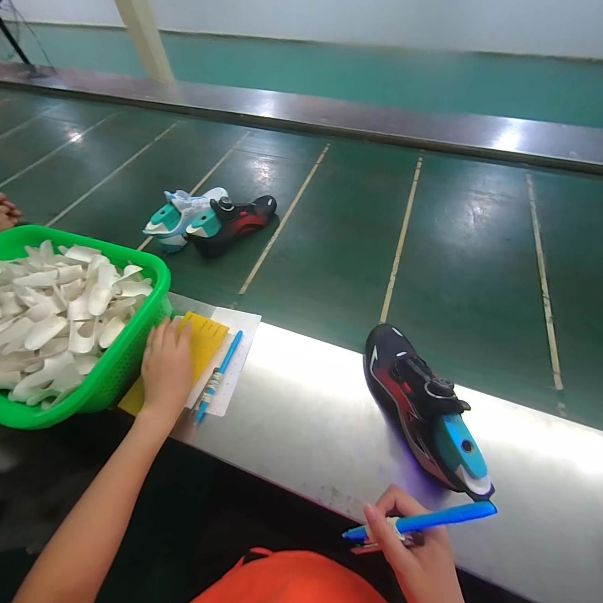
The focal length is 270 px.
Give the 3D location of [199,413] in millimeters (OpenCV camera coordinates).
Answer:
(-165, 181, 432)

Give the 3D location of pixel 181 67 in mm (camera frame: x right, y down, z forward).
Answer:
(-652, -1266, 1448)

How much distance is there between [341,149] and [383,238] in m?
0.43

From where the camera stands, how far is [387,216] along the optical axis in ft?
2.34

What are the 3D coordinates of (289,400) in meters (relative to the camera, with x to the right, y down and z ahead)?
(-0.020, 0.169, 0.456)

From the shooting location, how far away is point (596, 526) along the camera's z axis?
35.9 centimetres

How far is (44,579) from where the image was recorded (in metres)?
0.28

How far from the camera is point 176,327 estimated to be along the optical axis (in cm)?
44.0

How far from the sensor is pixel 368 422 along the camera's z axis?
424 millimetres

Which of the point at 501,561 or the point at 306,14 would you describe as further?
the point at 306,14

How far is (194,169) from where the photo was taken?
3.364 ft

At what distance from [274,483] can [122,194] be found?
936mm

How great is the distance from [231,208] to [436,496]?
659mm

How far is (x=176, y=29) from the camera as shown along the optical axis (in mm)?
1333

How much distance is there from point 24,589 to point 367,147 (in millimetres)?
1184

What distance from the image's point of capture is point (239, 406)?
17.63 inches

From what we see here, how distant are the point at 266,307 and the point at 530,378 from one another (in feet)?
1.67

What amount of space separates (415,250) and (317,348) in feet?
1.19

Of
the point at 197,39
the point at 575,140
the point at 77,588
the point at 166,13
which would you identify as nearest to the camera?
the point at 77,588

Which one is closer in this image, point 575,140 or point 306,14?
point 575,140

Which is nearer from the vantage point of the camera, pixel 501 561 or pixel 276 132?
pixel 501 561

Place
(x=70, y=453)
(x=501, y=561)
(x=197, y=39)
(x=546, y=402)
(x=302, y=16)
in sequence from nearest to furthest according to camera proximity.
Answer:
(x=501, y=561) < (x=546, y=402) < (x=70, y=453) < (x=197, y=39) < (x=302, y=16)

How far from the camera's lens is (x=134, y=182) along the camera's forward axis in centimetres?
87.8
